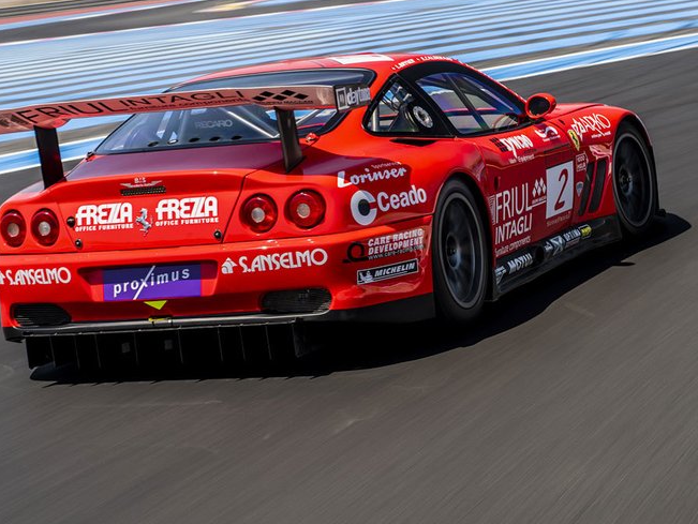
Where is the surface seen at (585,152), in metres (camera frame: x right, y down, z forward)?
(1.14, -0.53, 6.82)

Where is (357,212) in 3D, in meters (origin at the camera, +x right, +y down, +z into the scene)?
(0.03, -0.18, 5.24)

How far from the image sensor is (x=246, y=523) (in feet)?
12.6

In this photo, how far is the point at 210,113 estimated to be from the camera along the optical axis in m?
5.82

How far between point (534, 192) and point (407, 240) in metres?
1.16

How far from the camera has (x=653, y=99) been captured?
12.6 m

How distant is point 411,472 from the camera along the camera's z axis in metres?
4.15

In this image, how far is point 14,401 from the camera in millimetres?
5404

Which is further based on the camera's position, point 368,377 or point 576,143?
point 576,143

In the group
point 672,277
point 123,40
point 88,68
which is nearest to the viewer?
point 672,277

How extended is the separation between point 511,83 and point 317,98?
10.6m

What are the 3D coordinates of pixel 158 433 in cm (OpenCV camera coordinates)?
(-64, 57, 480)

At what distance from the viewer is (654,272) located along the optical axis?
6579 millimetres

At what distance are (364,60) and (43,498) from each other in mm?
2759

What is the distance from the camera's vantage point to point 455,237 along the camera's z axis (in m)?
5.73

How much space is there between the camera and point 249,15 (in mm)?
30492

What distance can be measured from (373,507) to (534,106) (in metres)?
3.08

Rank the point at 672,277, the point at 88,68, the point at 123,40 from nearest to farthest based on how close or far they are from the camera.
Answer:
the point at 672,277 < the point at 88,68 < the point at 123,40

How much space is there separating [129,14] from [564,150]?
30290 mm

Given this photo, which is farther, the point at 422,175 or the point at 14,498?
the point at 422,175

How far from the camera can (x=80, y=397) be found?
5.40 meters

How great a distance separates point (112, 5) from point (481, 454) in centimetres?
3872

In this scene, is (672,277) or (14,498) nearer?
(14,498)
